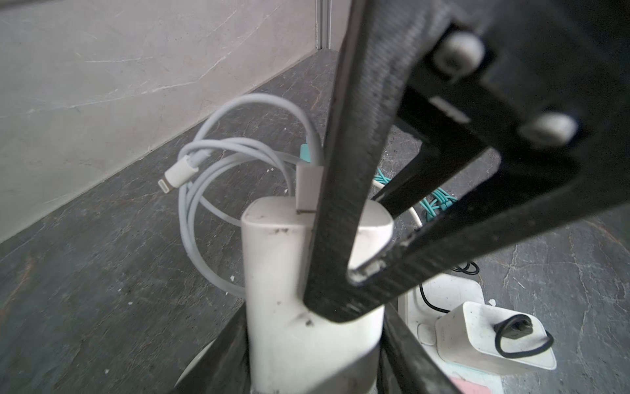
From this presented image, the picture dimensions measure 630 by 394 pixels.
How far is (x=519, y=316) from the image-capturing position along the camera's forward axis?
145 millimetres

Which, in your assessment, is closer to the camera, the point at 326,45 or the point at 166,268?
the point at 166,268

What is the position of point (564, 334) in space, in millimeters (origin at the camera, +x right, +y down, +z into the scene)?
(258, 144, 228)

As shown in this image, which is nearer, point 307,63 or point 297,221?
point 297,221

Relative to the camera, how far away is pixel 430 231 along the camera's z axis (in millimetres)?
55

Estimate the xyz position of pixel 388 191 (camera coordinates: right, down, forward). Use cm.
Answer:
(3.3, 0.2, 9.8)

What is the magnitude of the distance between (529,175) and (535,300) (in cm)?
30.9

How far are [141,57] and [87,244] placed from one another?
0.285 m

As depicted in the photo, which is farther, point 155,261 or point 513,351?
point 155,261

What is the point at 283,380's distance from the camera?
0.237ft

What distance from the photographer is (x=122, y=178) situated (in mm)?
371

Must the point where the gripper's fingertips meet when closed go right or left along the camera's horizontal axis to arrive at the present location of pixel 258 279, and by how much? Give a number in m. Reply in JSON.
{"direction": "left", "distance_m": 0.017}

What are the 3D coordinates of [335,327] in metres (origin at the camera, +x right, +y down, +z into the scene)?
(0.006, 0.041, 0.068)

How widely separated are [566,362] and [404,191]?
0.284m

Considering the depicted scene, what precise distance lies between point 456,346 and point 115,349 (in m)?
0.322

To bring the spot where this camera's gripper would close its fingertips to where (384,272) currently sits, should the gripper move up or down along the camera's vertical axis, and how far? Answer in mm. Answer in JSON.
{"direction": "up", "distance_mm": 31}

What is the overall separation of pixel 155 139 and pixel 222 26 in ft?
0.839

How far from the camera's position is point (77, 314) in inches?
9.71

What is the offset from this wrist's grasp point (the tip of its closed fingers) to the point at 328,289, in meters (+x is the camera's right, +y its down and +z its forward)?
(0.004, -0.025, -0.035)

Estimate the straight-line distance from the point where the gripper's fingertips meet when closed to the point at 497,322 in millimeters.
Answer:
157

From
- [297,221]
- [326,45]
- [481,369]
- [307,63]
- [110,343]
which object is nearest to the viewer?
[297,221]

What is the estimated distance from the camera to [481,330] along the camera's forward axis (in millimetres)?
160

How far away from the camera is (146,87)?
15.43 inches

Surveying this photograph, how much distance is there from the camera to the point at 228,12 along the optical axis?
454mm

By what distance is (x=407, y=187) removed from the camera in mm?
97

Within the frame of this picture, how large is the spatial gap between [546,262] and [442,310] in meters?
0.184

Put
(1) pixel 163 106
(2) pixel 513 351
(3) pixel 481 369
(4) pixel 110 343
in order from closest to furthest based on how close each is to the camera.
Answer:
(2) pixel 513 351
(3) pixel 481 369
(4) pixel 110 343
(1) pixel 163 106
